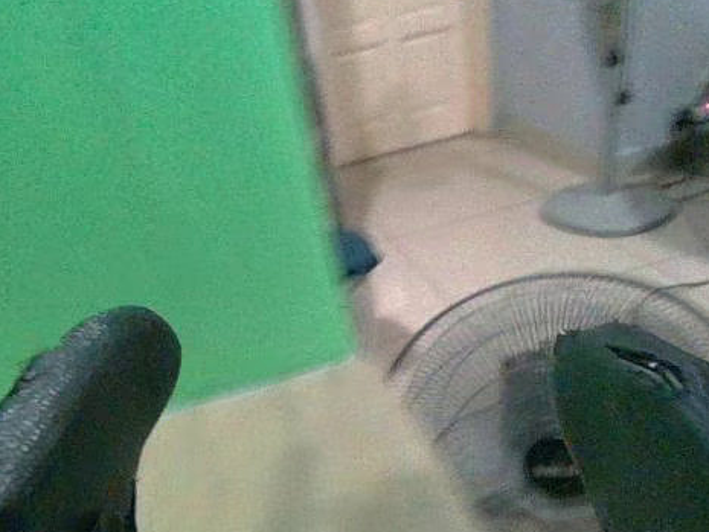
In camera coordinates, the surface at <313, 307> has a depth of 36.1 centimetres.
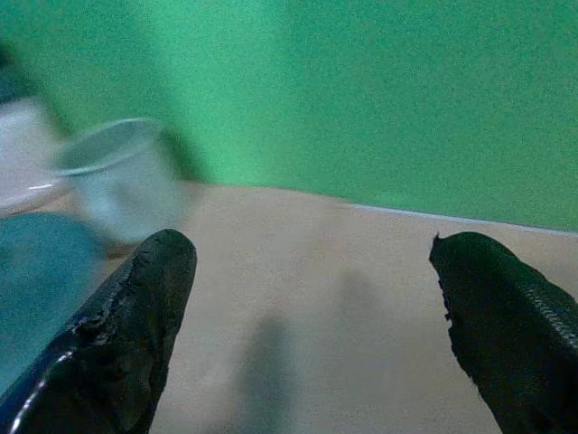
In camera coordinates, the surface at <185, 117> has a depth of 31.3 centimetres.
